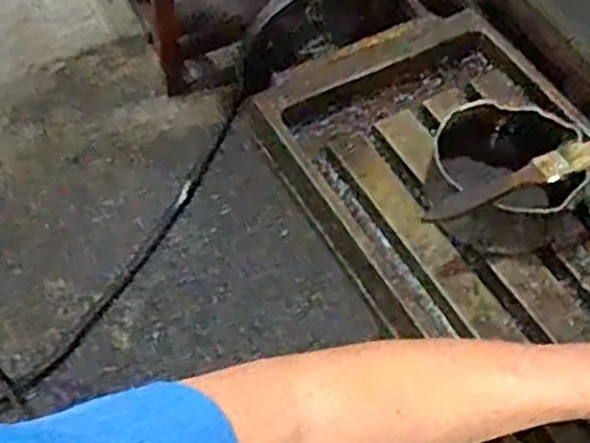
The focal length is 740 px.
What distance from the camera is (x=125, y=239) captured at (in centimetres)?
158.8

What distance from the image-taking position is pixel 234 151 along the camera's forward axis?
5.380ft

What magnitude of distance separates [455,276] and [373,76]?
0.211m

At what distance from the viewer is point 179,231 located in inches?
62.77

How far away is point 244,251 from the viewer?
1580 millimetres

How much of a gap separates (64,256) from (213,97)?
546mm

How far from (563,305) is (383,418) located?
245mm

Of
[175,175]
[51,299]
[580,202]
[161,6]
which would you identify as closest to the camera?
[580,202]

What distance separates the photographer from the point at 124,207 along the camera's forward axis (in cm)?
165.2

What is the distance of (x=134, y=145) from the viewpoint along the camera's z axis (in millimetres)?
1830

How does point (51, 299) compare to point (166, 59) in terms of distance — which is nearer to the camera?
point (51, 299)

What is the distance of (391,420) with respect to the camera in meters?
0.360

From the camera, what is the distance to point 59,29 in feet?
6.215

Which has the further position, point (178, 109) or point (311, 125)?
point (178, 109)

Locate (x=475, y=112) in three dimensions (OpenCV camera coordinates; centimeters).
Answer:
(13.8, -8.3, 57.3)

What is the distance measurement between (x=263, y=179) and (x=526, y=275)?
1.069 metres

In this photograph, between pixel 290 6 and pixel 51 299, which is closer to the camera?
pixel 290 6

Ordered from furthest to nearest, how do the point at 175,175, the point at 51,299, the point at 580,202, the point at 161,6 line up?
the point at 161,6 → the point at 175,175 → the point at 51,299 → the point at 580,202

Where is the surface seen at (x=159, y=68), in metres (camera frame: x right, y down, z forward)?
(-0.338, -0.384, 1.854)

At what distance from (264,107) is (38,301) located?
1.030 meters

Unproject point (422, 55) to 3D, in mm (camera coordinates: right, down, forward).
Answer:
(117, -152, 684)

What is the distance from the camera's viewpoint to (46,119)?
5.857 feet

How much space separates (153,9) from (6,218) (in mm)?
702
